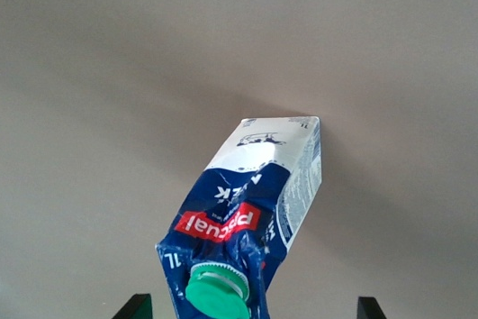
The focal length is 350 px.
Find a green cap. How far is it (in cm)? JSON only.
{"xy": [218, 289], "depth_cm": 16.2}
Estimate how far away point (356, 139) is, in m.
0.32
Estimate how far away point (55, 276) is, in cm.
52.2
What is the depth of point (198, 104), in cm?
33.4
